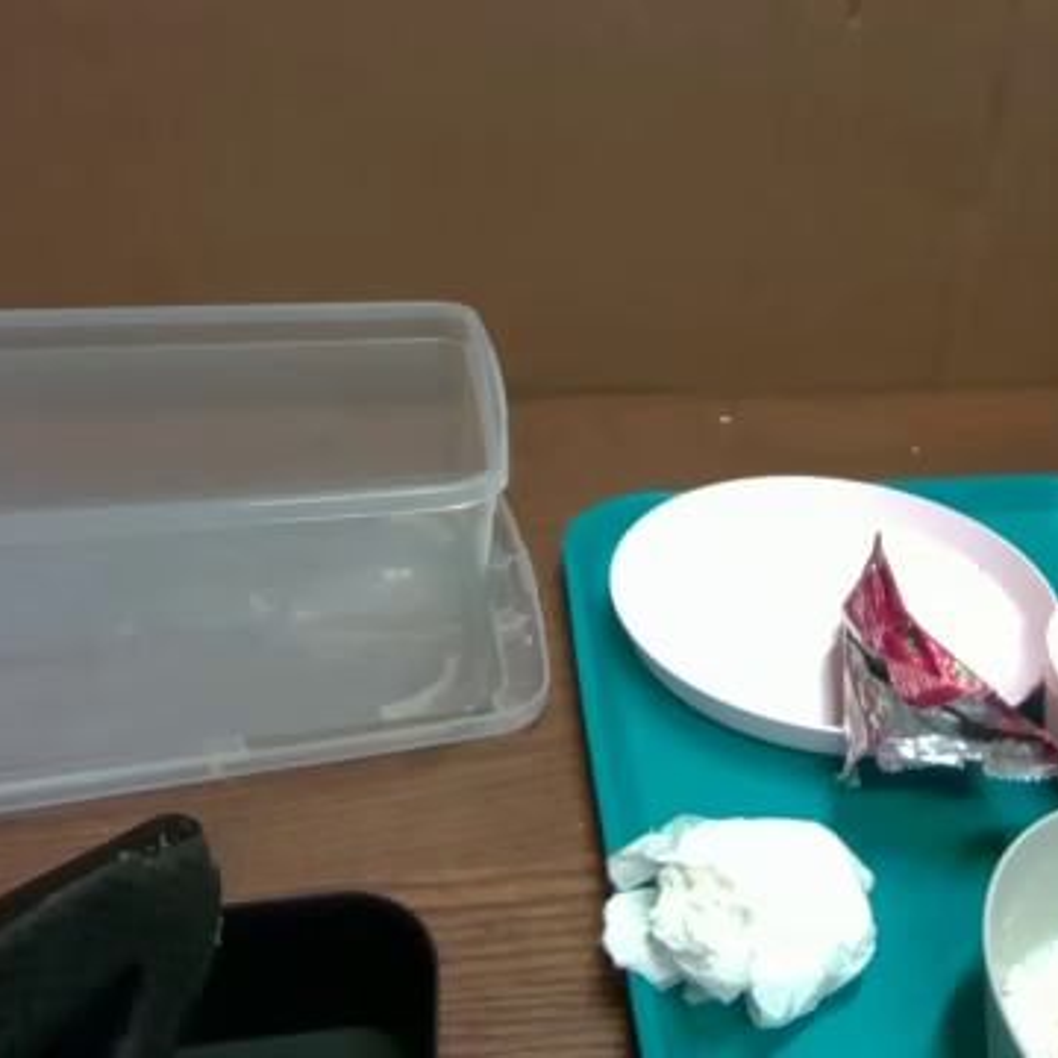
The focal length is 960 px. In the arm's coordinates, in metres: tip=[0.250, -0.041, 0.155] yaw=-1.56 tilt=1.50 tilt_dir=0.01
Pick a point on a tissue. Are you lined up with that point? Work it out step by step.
Tissue: at (742, 903)
Spot straight below the gripper: below the picture
Offset right in the picture ≈ 0.027 m
Offset up in the picture ≈ 0.101 m
Picture right, in the arm's axes = (cos(yaw), sin(yaw)) = (cos(-1.56), sin(-1.56)) = (0.011, -1.000)
Picture up, in the arm's axes = (-sin(yaw), cos(yaw)) = (1.000, 0.011)
Move = offset right · picture right + offset up · picture up = 0.027 · (0.011, -1.000) + 0.101 · (1.000, 0.011) = (0.101, -0.026) m
New position = tip + move = (0.250, -0.041) + (0.101, -0.026) = (0.351, -0.067) m
Distance to move = √(0.101² + (-0.026)²) = 0.104 m
Lined up (within 0.02 m)? 0.104 ≥ 0.02, so no
